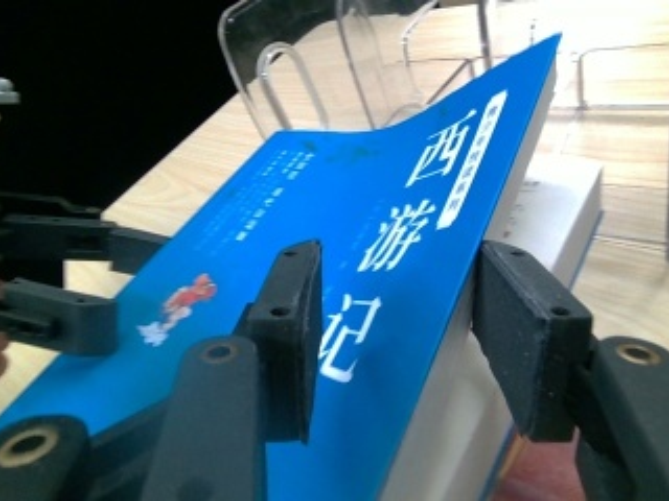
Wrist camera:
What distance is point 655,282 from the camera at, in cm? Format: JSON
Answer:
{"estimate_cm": 20.8}
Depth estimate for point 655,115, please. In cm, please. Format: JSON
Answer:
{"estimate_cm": 27.8}
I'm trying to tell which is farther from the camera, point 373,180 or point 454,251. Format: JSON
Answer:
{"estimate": "point 373,180"}
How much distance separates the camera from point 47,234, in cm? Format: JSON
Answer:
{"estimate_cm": 22.9}
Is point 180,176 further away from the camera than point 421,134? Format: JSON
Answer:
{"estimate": true}
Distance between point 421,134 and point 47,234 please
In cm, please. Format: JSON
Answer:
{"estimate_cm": 18.6}
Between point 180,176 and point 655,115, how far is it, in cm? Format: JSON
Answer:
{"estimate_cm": 44.5}
